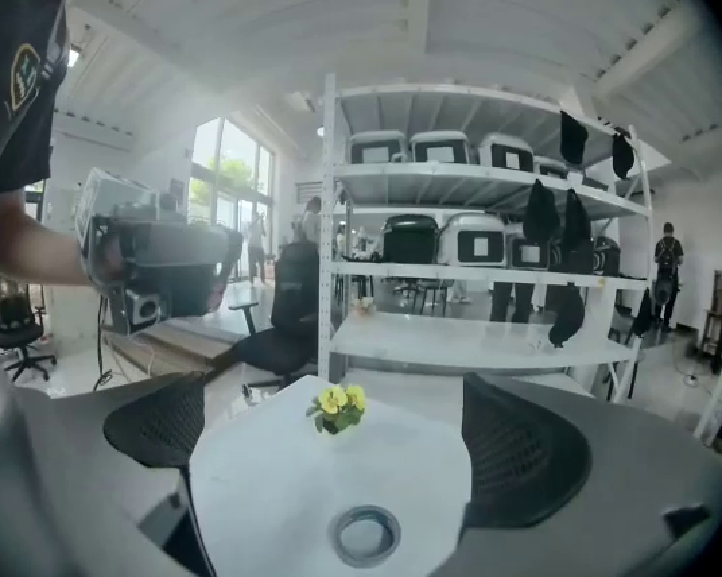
In this image, is the point at (278, 189) over 3000 millimetres away from the camera?
Yes.
In this image, is the point at (181, 294) over 74 millimetres away from the camera?
Yes.
In this image, is the point at (480, 352) over 500 millimetres away from the camera?
Yes.
In this image, is the point at (221, 185) over 7000 millimetres away from the camera?
No.
In this image, is the point at (442, 360) over 2000 millimetres away from the camera?
No.
